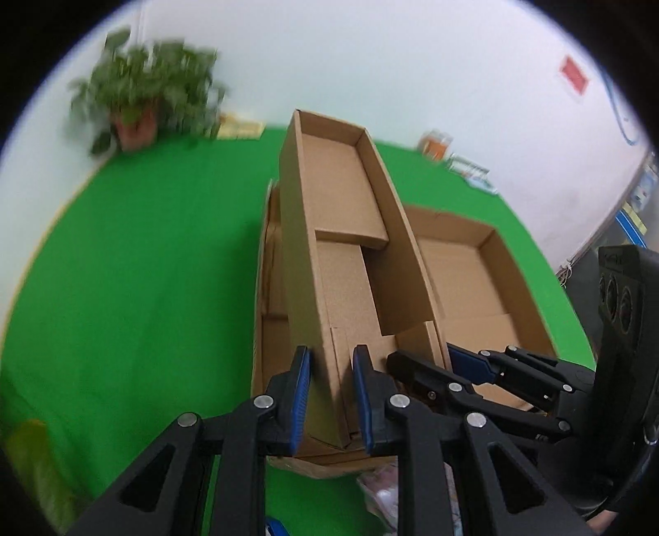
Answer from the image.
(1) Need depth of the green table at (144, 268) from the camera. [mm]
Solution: 296 mm
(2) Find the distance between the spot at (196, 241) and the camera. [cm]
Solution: 34.5 cm
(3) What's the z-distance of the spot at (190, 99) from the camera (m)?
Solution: 0.452 m
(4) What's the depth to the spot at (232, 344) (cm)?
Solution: 27.3 cm
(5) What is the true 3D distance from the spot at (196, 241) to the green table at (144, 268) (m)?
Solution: 0.091 m
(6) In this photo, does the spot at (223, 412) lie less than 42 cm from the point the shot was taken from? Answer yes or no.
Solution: yes
